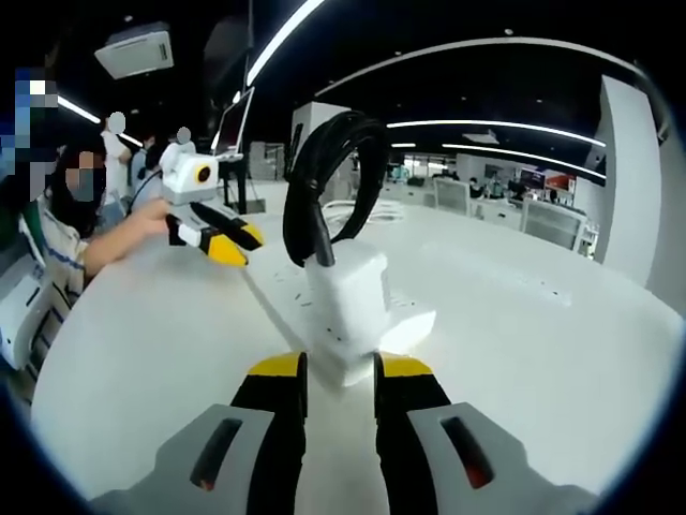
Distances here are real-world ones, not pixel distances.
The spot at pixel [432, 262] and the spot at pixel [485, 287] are 97 millimetres apart.
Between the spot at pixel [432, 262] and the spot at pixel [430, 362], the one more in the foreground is the spot at pixel [430, 362].
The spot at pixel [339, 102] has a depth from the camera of 3754 millimetres.
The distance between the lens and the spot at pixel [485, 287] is 254 millimetres.
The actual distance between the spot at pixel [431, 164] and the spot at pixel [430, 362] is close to 5082 millimetres.
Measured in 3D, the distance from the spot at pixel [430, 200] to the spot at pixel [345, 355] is 2425 millimetres.
